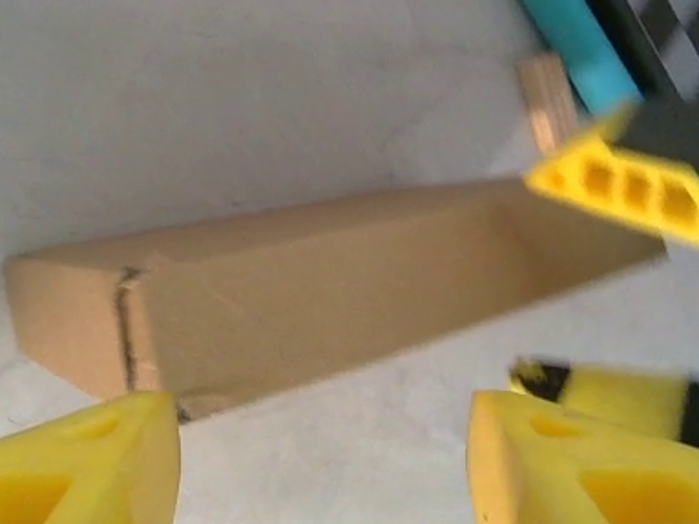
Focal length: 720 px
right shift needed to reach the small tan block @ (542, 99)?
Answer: yep
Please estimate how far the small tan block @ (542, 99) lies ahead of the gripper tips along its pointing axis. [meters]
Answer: 0.355m
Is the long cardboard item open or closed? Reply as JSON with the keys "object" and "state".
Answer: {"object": "long cardboard item", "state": "open"}
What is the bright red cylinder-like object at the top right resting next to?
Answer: The cylinder-like object at the top right is turquoise rather than red, and it's next to a small tan block and a long black object.
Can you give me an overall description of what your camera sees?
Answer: A long brown cardboard box lies across a pale grey surface, with yellow gripper fingers showing at the bottom corners. On the right are yellow and black objects, and at the top right there is a turquoise object beside a small tan block. A black and grey checked pattern shows in the top right corner.
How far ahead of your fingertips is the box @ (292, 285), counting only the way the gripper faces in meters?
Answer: 0.087m
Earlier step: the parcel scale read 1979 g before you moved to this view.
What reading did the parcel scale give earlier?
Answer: The parcel scale read 1979 g.
